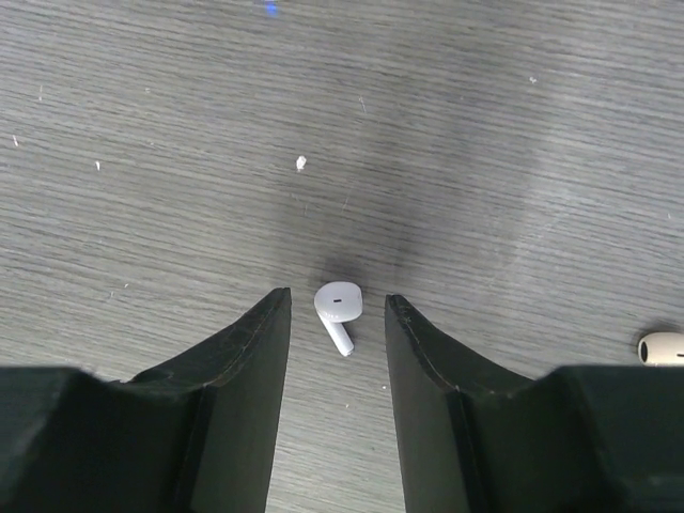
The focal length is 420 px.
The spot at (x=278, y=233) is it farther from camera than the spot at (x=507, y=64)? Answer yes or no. Yes
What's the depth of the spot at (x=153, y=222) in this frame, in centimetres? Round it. 17
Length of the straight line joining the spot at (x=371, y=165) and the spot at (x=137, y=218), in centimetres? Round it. 9
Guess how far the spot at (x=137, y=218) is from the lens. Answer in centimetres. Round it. 17
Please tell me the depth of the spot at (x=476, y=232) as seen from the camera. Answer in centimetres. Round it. 15
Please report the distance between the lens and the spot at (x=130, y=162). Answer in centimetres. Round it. 16
